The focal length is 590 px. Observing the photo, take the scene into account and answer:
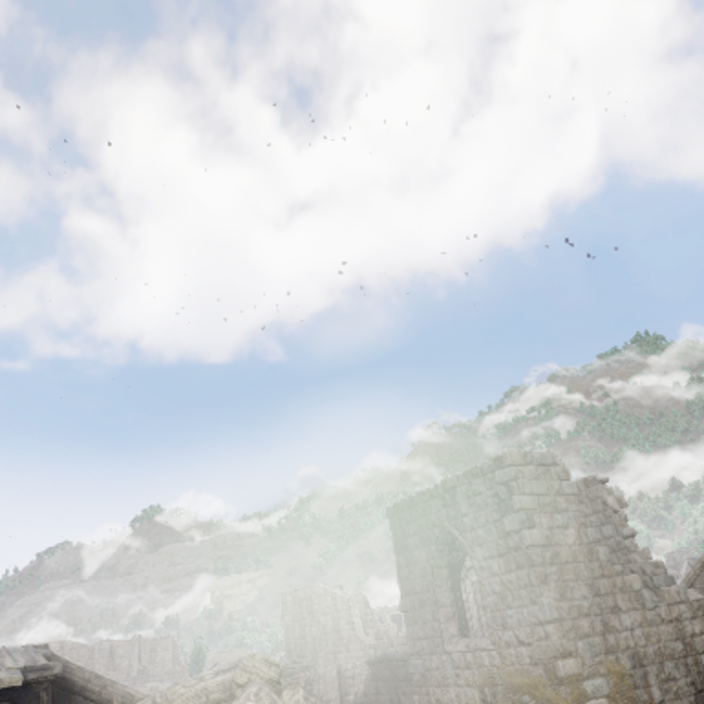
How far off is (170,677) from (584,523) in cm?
7243

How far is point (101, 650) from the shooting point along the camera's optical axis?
69301 millimetres

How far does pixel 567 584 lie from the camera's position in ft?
45.4

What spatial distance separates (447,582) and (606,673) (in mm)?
4686

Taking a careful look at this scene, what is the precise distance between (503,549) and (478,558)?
40.4 inches

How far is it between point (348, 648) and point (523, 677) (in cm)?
3336

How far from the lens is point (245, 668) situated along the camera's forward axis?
4521mm

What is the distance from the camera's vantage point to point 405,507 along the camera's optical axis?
60.7 feet

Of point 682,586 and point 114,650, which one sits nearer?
point 682,586

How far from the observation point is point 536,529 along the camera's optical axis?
14.2 m

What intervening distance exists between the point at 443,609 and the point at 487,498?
12.2 feet

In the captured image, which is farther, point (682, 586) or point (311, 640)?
point (311, 640)

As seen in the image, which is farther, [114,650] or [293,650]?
[114,650]

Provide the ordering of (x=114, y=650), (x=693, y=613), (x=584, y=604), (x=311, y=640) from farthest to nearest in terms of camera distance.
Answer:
(x=114, y=650)
(x=311, y=640)
(x=693, y=613)
(x=584, y=604)

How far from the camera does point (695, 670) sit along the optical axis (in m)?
14.5

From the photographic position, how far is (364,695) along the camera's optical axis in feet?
103

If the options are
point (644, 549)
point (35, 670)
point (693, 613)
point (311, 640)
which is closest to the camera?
point (35, 670)

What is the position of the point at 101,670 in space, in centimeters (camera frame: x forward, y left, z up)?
(6834, 3000, -3889)

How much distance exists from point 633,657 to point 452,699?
487 centimetres

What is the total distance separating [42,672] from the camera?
10508 mm

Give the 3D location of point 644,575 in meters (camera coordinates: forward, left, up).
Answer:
(17.05, -8.65, -6.79)

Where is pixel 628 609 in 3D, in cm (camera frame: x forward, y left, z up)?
(1440, -692, -662)

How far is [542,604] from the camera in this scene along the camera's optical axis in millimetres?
13292
